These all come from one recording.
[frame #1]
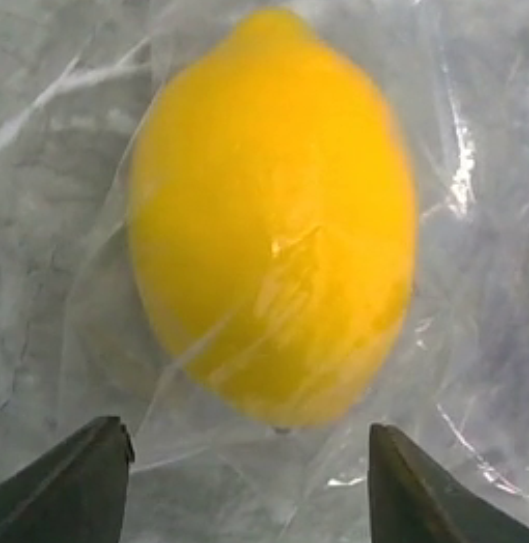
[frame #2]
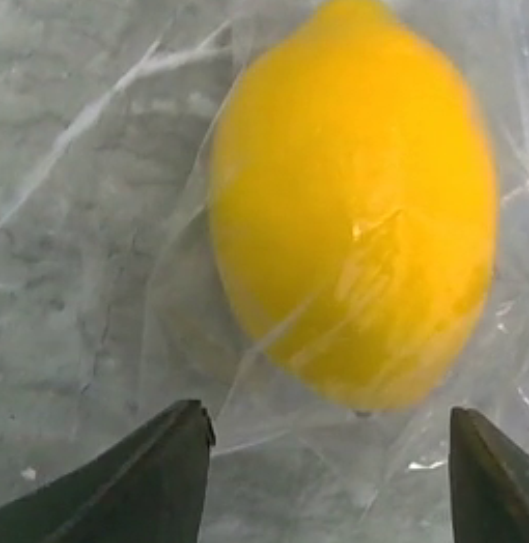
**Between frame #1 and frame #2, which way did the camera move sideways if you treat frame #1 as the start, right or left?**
Left.

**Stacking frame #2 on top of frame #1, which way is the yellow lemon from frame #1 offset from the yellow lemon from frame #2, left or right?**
Left.

